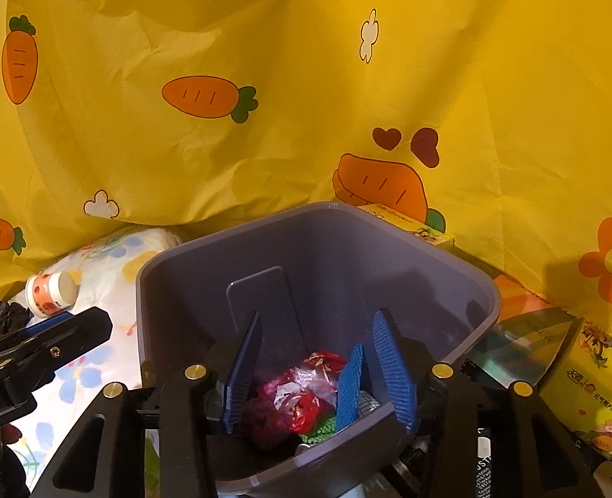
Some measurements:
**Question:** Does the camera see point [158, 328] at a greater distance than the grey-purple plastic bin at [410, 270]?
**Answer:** No.

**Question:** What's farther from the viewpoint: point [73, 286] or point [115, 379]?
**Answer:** Point [73, 286].

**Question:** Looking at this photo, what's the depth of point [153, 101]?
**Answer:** Approximately 39.2 cm.

